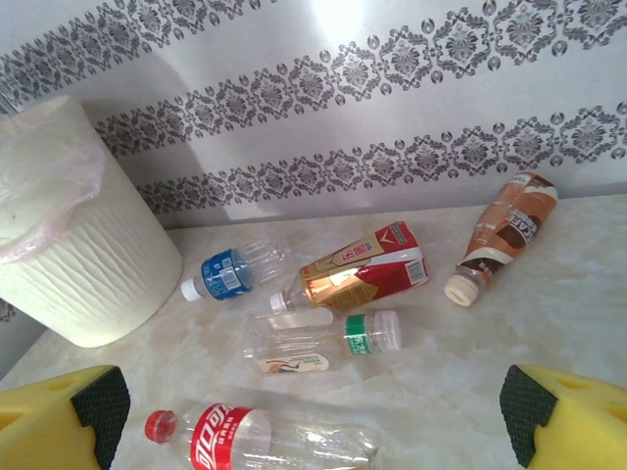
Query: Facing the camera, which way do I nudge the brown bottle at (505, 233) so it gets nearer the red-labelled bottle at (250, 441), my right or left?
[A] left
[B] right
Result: B
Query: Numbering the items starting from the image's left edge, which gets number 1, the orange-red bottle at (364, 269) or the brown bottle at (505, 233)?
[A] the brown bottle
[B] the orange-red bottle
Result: B
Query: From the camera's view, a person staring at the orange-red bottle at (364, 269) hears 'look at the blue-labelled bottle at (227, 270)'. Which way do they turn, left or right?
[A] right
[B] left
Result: B
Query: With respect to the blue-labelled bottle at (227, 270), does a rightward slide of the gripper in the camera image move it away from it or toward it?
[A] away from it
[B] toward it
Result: A
